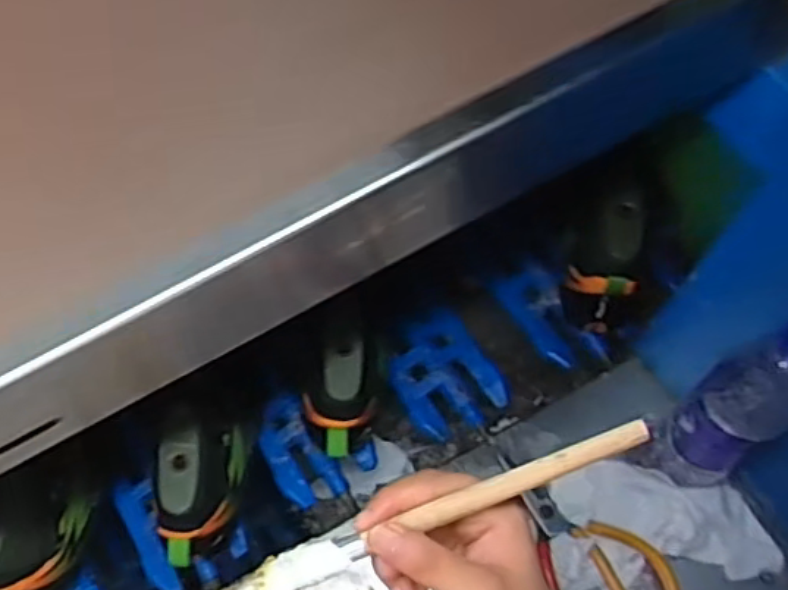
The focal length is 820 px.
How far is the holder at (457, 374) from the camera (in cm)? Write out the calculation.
Edge pixels: (402, 324), (481, 431)
Actual size ≈ 12.8 cm
Size in pixels = √((481 − 402)² + (431 − 324)²) = 133 px
Distance = focal length × actual size / size in pixels = 820 × 12.8 / 133 = 78.9 cm
